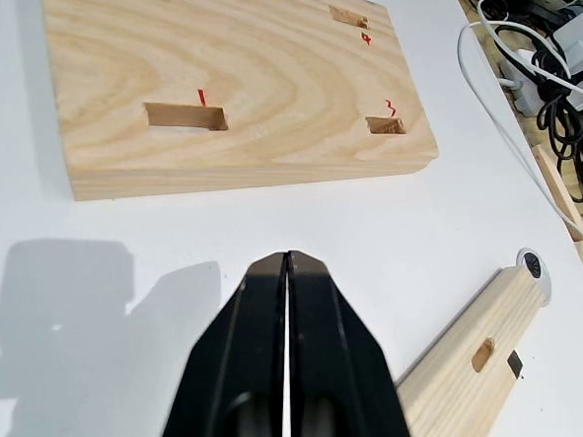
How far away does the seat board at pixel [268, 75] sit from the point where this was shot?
17.6cm from the camera.
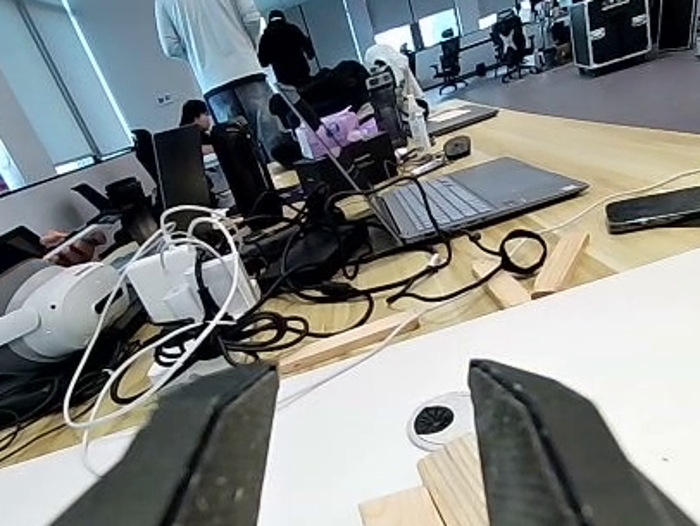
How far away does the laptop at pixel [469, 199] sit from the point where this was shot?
76.6cm from the camera.
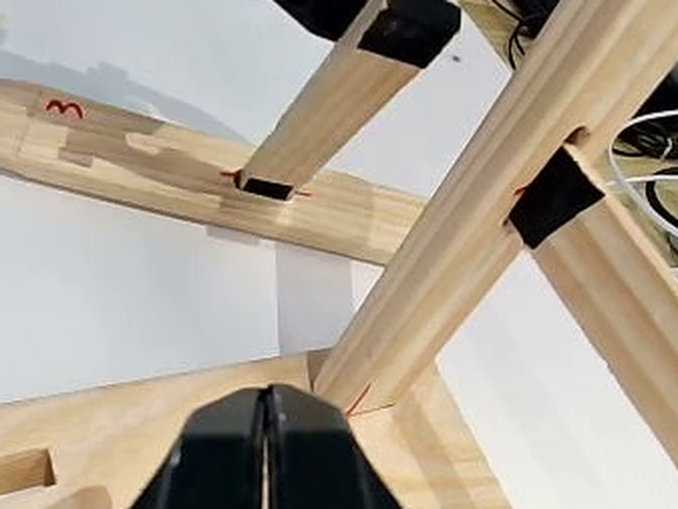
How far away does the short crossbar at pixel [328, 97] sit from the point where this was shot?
23.6cm from the camera.
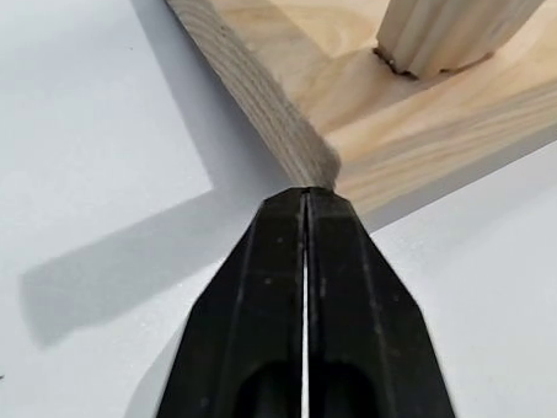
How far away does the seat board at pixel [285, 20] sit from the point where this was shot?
12.1cm from the camera.
